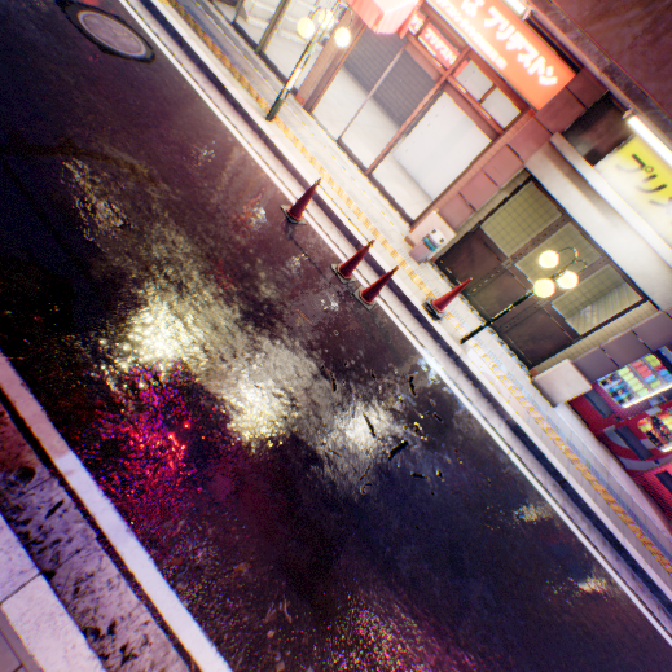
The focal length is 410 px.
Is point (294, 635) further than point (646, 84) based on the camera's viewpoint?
No

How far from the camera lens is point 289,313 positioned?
5.64 meters

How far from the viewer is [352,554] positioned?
166 inches

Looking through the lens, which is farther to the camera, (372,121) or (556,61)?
(372,121)

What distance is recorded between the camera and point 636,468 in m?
8.77

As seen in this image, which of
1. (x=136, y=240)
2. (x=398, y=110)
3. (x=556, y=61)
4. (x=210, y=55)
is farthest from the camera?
(x=398, y=110)

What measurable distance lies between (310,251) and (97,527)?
15.9 ft

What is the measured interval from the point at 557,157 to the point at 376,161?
383cm

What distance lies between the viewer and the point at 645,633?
6.47 metres

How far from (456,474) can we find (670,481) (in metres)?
5.92

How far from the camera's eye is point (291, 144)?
8249 mm

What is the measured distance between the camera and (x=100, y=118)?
218 inches

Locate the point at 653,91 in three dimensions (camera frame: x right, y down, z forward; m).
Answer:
(4.34, -3.36, 5.48)

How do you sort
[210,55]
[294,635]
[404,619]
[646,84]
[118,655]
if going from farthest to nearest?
[210,55]
[646,84]
[404,619]
[294,635]
[118,655]

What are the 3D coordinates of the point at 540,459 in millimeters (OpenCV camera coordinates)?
(3580, 2134, 7345)

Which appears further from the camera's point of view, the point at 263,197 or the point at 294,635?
the point at 263,197

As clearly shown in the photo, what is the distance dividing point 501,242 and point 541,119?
418 centimetres

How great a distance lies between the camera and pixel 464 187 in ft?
26.2

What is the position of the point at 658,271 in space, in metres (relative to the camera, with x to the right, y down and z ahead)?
(5.43, -1.10, 6.89)

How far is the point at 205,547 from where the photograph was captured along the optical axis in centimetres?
345

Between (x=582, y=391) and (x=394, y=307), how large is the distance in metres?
4.20

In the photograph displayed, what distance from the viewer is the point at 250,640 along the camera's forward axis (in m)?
3.29

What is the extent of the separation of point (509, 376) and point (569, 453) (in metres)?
1.74
